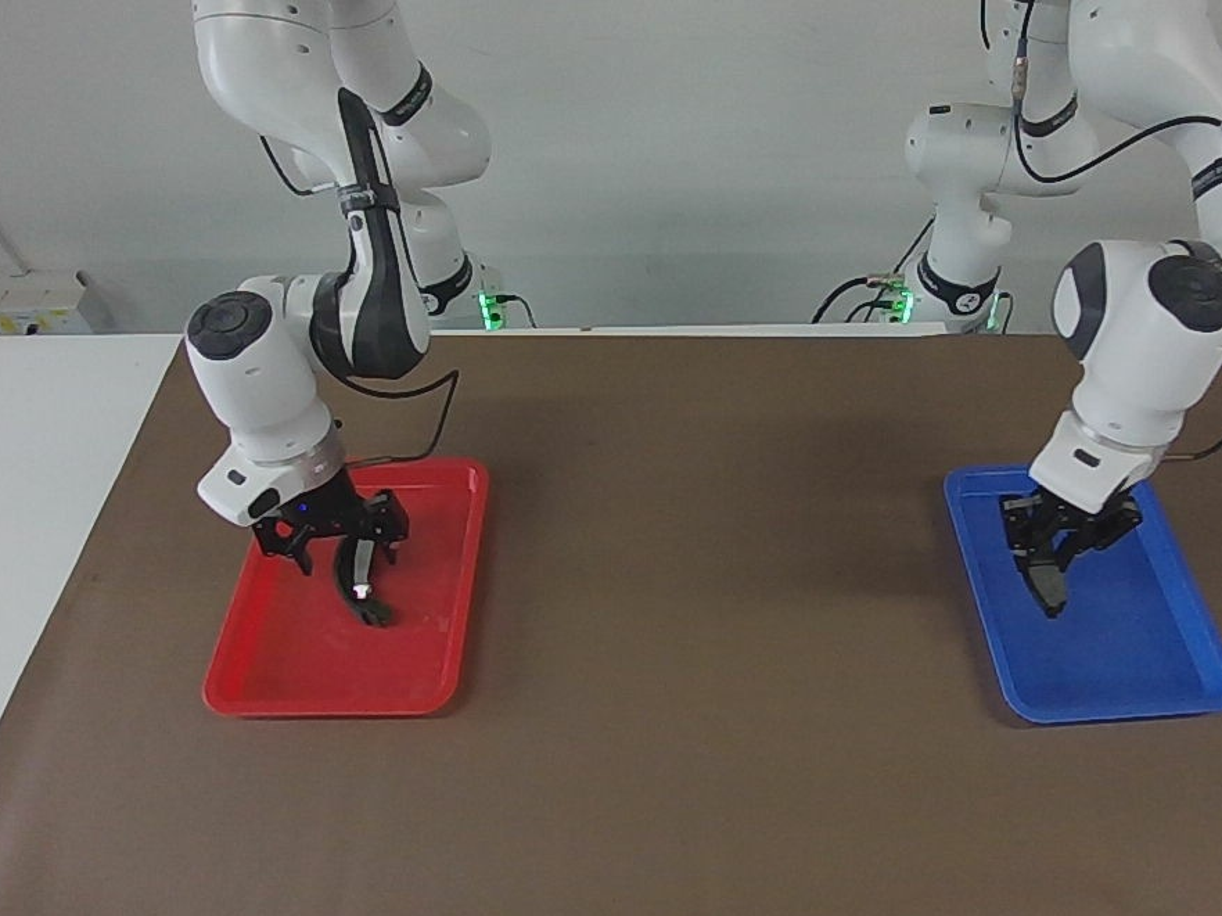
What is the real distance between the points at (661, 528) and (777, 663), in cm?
22.4
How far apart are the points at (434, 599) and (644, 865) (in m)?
0.38
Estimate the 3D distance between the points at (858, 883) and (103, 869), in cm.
72.2
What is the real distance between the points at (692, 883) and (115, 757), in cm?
60.3
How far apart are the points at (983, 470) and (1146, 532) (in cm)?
20.7
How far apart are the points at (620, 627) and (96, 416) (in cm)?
77.6
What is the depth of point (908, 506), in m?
1.08
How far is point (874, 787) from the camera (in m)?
0.87
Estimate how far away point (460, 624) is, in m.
0.94
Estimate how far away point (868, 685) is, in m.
0.94
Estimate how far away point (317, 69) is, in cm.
74.8
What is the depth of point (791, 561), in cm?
102.5
